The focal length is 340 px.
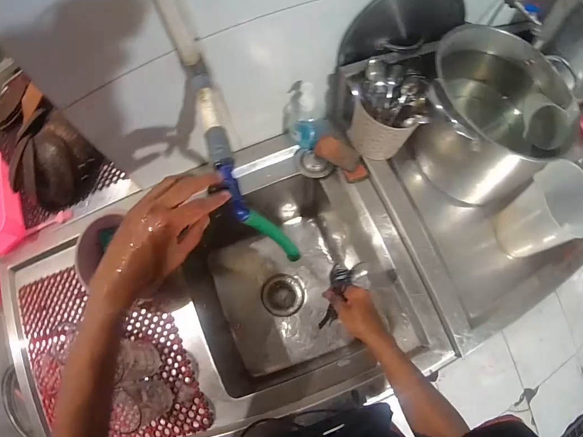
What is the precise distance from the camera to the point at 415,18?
589mm

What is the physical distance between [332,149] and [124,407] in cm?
73.1

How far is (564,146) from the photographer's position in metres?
0.513

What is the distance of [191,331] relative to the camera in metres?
0.653

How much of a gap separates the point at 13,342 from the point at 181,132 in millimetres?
712

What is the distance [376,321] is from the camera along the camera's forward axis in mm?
531

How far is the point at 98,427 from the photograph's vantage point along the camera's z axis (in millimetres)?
276

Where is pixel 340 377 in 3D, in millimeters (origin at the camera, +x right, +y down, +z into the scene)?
(98, 322, 634)

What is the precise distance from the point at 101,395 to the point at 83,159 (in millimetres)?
603

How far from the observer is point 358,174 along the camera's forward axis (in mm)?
735

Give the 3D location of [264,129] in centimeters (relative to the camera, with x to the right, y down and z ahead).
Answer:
(-6.0, -19.9, 75.1)

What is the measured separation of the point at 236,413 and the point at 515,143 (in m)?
0.841

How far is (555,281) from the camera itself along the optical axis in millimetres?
622

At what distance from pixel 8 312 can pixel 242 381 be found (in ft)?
2.208

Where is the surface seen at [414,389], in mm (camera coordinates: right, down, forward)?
(178, 253, 434)

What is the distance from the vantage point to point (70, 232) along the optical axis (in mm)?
738

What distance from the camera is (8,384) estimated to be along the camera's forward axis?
1257mm

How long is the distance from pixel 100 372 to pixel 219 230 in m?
0.747
